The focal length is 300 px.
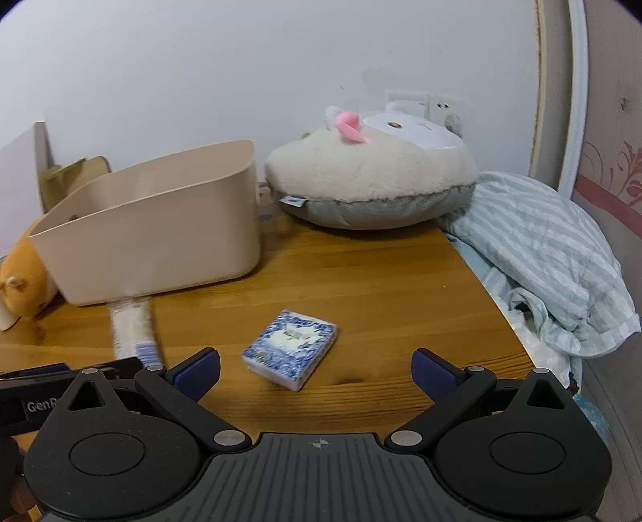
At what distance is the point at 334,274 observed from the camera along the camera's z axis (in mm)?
316

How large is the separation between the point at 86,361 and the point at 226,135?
0.47 meters

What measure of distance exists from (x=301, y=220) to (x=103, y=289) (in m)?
0.28

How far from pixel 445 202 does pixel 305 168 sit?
0.555ft

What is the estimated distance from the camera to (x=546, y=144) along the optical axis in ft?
1.72

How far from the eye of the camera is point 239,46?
410mm

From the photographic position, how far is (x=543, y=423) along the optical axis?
5.2cm

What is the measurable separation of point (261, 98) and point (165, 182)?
24.2 centimetres

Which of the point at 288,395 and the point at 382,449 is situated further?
the point at 288,395

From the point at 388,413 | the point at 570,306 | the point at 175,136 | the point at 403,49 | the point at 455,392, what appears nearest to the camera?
the point at 455,392

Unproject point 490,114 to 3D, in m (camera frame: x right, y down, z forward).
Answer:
(0.373, -0.368, 0.510)

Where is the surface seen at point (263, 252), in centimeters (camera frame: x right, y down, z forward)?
(-7.0, -3.5, 35.9)

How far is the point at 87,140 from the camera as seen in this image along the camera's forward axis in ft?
1.51

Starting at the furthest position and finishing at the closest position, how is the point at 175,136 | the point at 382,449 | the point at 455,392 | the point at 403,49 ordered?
the point at 175,136 > the point at 403,49 > the point at 455,392 > the point at 382,449

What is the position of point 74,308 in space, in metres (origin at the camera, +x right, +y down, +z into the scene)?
(-0.323, 0.035, 0.294)

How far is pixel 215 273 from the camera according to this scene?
29.8 centimetres

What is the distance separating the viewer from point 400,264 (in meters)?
0.32

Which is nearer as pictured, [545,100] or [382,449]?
[382,449]

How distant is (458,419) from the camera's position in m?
0.06

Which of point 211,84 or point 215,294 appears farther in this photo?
point 211,84

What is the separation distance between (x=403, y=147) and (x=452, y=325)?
0.19 m

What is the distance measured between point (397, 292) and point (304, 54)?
0.46m

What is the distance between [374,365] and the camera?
0.22m
